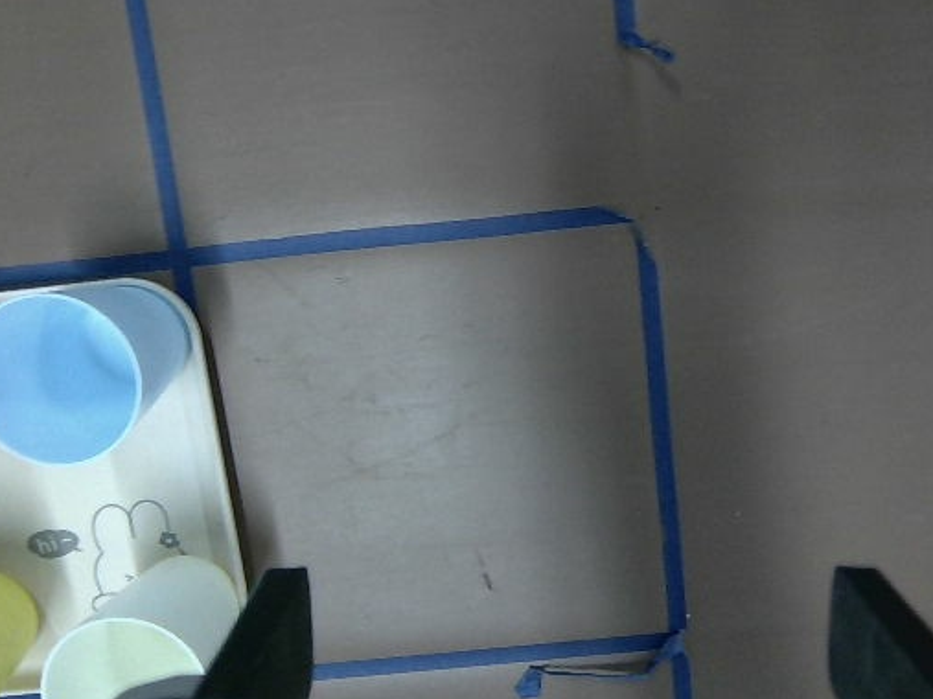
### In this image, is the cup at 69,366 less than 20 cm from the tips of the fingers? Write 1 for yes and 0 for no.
0

